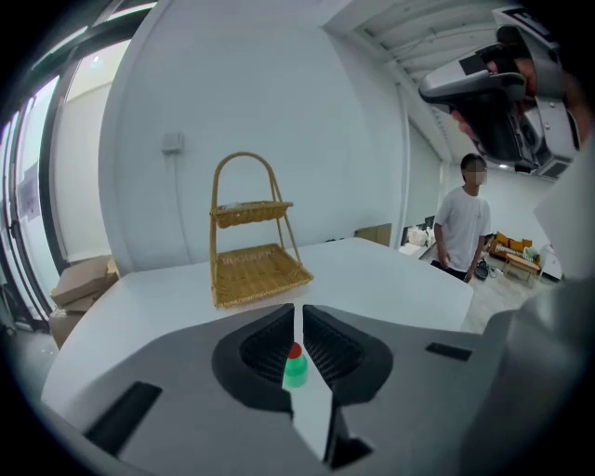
Q1. Is it pixel <274, 271> or pixel <410, 313> that's closer to the camera?
A1. Pixel <410, 313>

Q2. How far is pixel <217, 131> from where the picture was taken? Report lengths in centimetres.
A2. 46.1 cm

Q3. Say which is more distant from the camera: pixel <253, 308> or pixel <336, 265>.
A3. Pixel <336, 265>

Q4. Need the closer of pixel <303, 138> and pixel <418, 251> to the camera.
A4. Pixel <303, 138>

